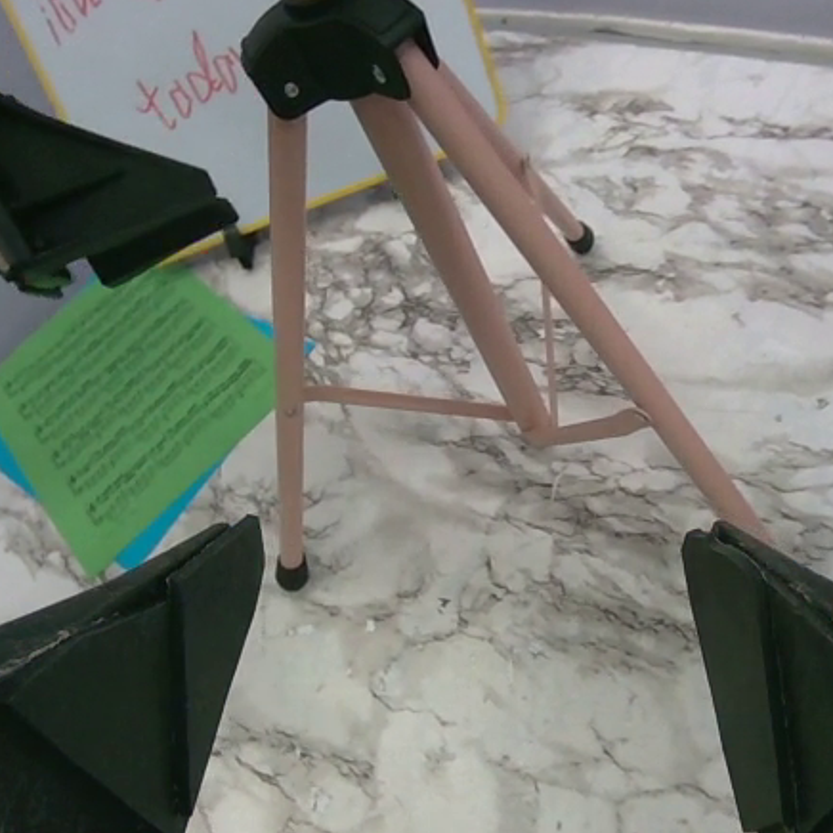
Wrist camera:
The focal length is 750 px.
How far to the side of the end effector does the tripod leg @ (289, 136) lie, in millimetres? 64 to the left
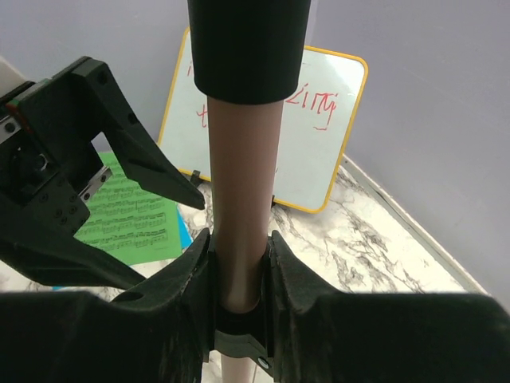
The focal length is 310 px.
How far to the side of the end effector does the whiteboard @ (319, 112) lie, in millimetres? 117 to the right
